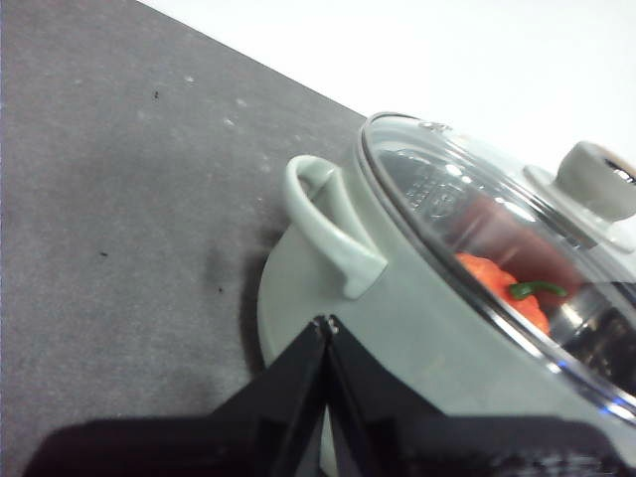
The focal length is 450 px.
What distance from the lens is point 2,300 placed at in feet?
0.735

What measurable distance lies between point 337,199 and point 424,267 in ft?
0.194

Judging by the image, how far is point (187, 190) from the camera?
371 mm

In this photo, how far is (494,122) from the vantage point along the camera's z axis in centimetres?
86.4

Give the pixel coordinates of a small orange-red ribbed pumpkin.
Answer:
(502, 290)

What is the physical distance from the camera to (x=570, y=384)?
16.3 centimetres

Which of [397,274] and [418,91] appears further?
[418,91]

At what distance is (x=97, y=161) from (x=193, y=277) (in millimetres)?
124

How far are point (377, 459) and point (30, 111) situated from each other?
15.03 inches

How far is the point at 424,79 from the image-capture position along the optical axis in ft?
2.587

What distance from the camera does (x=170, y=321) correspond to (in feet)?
0.873

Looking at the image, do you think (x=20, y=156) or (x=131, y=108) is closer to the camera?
(x=20, y=156)

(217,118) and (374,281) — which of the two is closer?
(374,281)

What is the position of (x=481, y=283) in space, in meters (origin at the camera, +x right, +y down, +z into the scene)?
(0.059, 0.017, 0.172)

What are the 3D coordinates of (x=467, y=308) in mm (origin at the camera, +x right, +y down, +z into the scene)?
(54, 27, 173)

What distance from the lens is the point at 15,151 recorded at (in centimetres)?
30.3

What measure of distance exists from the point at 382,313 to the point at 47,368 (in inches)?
6.21

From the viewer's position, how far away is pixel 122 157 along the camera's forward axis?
14.15 inches
